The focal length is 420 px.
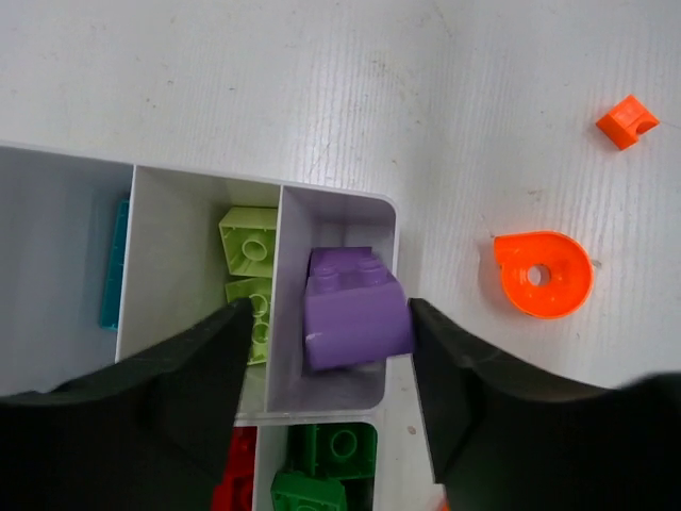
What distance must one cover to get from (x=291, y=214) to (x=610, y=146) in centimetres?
19.2

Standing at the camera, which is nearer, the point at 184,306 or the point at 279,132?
the point at 184,306

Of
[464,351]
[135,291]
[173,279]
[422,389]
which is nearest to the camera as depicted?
[464,351]

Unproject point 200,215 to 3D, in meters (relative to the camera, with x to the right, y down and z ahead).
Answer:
(-0.069, -0.022, 0.202)

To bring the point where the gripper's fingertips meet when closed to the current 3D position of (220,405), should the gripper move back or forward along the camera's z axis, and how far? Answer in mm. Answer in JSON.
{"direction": "back", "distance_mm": 34}

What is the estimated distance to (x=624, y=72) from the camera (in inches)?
9.42

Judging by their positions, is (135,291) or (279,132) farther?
(279,132)

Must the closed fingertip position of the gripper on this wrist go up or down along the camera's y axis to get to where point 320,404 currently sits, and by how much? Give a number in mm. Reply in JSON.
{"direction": "down", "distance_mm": 45}

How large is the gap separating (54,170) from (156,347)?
107 mm

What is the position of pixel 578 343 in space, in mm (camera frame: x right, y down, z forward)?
(134, 47, 236)

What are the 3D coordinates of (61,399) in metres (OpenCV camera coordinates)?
(-0.042, 0.020, 0.061)

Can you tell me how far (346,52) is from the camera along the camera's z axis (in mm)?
261

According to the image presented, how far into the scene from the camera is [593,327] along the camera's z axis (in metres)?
0.23

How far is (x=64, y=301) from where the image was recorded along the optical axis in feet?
0.59

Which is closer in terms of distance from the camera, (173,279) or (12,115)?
(173,279)

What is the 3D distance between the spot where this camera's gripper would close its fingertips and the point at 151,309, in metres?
0.07

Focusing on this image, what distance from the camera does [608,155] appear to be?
0.24 m

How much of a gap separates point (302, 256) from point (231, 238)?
0.04 meters

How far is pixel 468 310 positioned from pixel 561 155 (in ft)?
0.34

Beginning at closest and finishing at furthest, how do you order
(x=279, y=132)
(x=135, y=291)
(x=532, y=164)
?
1. (x=135, y=291)
2. (x=532, y=164)
3. (x=279, y=132)

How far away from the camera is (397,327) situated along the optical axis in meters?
0.13

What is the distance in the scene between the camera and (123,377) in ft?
0.26

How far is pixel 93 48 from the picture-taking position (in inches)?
11.18

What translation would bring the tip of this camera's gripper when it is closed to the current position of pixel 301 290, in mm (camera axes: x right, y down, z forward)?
(-15, -2, 57)

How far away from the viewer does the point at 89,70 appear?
0.930 ft

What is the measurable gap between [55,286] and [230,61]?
7.00 inches

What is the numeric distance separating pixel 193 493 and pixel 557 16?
298mm
